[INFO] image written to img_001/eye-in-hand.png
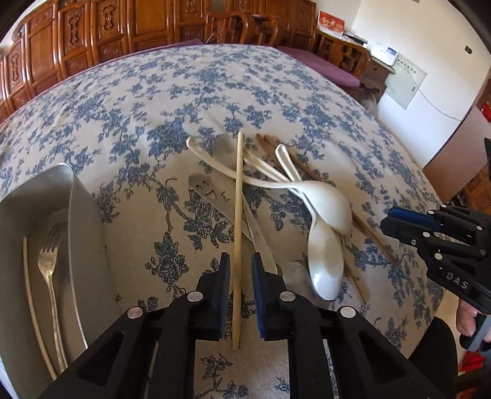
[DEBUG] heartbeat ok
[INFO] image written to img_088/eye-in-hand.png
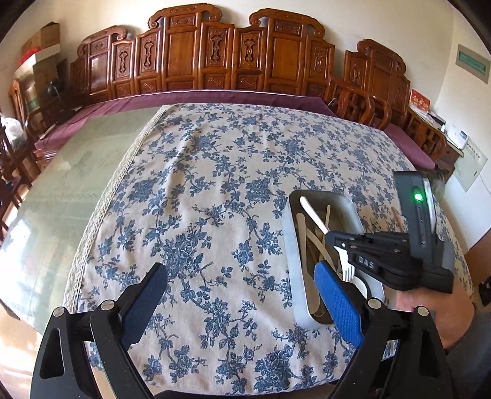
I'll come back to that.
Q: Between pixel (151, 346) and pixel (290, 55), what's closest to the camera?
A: pixel (151, 346)
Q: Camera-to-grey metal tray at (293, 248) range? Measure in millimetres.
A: 253 millimeters
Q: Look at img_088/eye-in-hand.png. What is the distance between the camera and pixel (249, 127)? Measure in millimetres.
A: 551 millimeters
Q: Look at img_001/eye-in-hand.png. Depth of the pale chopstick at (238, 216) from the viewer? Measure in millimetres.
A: 155 millimeters
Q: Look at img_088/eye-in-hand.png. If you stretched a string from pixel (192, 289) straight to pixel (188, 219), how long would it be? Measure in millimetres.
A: 122 millimeters
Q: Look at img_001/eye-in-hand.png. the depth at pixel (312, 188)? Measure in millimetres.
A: 153 millimeters
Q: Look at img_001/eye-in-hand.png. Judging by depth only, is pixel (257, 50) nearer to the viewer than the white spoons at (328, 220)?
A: nope
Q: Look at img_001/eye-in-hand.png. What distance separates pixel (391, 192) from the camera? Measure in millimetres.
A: 216 millimeters
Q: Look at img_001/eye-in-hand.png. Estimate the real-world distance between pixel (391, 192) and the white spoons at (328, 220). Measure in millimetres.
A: 157 millimeters
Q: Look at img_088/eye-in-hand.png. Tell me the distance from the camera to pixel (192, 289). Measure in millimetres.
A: 237 millimeters
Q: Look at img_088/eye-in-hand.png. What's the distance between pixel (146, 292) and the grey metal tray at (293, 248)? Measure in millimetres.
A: 206 millimeters
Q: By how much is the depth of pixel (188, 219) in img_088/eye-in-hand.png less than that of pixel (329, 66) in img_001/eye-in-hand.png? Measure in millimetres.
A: 554 millimeters
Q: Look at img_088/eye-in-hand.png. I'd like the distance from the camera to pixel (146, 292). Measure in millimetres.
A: 83 millimeters
